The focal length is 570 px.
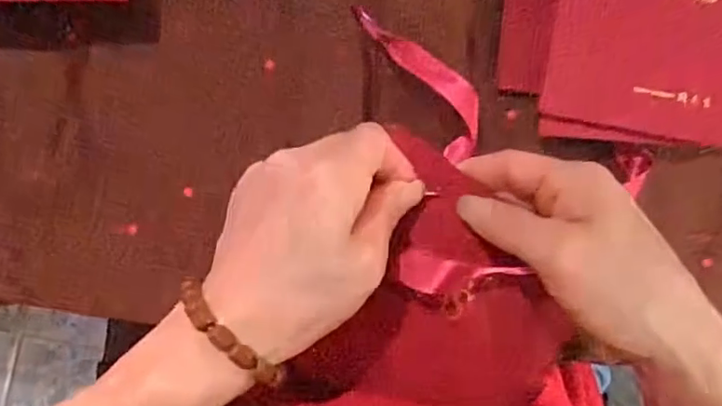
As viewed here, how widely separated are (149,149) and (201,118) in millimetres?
36

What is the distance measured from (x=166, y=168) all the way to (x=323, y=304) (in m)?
0.17

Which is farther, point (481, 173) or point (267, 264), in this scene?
point (481, 173)

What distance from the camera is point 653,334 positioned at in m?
0.21

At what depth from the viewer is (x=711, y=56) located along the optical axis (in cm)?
29.0

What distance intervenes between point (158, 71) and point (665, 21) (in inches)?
10.86

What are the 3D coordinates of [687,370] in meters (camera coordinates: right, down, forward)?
(0.123, 0.063, 0.206)

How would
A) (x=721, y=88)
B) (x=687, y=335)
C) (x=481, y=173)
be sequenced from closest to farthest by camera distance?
(x=687, y=335)
(x=481, y=173)
(x=721, y=88)

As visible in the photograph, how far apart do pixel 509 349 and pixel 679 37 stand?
0.18 metres

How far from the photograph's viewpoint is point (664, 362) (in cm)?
21.1

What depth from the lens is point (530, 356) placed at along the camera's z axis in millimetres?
283

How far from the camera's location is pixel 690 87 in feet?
0.95

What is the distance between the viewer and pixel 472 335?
28.5cm

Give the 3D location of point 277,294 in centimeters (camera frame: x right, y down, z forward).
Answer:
(-3.1, 3.4, 20.9)

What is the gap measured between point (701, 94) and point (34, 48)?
1.135 feet

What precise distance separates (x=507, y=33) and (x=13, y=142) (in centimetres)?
26.9

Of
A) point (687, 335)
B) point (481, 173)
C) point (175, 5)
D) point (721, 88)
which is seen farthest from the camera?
point (175, 5)

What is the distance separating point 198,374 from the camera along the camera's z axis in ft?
0.68

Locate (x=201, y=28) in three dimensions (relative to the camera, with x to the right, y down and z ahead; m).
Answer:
(-0.092, -0.101, 0.333)

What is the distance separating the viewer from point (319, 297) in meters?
0.21

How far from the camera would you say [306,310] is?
0.21 m

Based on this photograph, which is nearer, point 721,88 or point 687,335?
point 687,335

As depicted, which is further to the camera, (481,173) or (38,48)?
(38,48)
